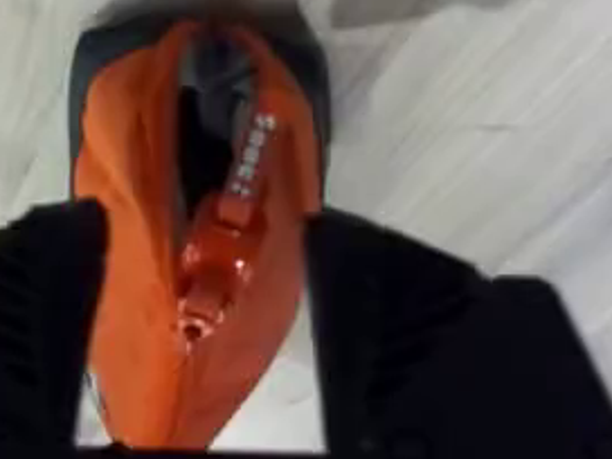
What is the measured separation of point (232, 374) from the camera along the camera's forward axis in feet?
0.800

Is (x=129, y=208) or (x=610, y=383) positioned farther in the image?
(x=610, y=383)

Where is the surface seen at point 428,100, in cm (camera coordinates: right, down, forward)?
(3.9, -4.2, 27.1)

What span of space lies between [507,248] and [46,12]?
195 mm

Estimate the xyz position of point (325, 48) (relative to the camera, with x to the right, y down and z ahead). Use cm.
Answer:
(0.6, -5.6, 25.6)

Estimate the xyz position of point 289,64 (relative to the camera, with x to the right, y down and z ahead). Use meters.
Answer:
(-0.005, -0.048, 0.240)

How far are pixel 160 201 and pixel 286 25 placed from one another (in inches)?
2.82

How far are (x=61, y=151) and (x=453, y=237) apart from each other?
0.501ft

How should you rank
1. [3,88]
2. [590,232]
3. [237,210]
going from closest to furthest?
[237,210], [3,88], [590,232]

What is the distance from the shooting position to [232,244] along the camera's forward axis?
0.218 m

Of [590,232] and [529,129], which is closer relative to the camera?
[529,129]

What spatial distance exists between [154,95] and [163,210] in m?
0.031

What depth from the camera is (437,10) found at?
0.243 metres

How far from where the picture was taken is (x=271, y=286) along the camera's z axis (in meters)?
0.231

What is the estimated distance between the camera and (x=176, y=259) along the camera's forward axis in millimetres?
217

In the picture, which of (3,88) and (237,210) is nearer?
(237,210)

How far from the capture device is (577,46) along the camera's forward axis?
9.95 inches

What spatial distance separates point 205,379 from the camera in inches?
9.32

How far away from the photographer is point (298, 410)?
452mm

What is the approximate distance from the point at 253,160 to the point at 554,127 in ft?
0.377

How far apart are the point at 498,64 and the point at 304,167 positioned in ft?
0.250

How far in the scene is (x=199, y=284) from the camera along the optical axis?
0.716 feet

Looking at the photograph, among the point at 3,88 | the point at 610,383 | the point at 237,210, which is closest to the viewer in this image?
the point at 237,210
